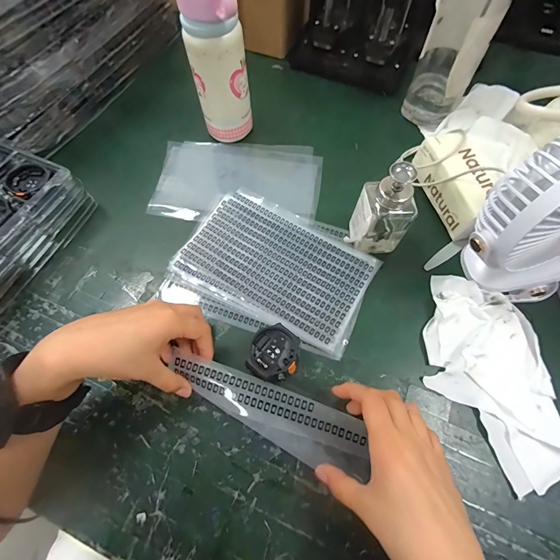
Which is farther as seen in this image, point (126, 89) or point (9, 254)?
point (126, 89)

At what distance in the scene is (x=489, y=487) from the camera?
29.3cm

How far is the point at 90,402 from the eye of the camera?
0.32 m

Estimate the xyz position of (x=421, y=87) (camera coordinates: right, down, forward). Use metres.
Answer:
(0.235, -0.319, 0.501)

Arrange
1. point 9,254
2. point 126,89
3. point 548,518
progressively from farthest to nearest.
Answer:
1. point 126,89
2. point 9,254
3. point 548,518

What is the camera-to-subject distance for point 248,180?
0.45 meters

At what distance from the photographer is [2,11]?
367mm

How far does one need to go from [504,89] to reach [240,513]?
631 millimetres

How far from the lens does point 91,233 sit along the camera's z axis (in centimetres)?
41.4

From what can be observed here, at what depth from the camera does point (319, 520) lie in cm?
28.2

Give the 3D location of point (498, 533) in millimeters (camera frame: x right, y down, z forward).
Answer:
(192, 222, 278)

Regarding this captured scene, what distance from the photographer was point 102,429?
0.31 metres

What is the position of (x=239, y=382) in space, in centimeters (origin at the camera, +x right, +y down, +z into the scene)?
(-4.0, 9.9, 30.0)

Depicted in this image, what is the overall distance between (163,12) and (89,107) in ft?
0.83

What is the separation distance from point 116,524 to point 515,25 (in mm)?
1017

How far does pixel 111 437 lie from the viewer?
30.9 centimetres

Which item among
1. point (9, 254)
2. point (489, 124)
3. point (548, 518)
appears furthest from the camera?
point (489, 124)

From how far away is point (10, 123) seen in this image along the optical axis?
426mm

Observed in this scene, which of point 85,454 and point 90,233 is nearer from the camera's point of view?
point 85,454

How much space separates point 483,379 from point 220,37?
0.48m

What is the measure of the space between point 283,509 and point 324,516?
1.47 inches

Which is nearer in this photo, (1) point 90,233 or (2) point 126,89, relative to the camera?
(1) point 90,233

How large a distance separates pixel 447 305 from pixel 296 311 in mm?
175
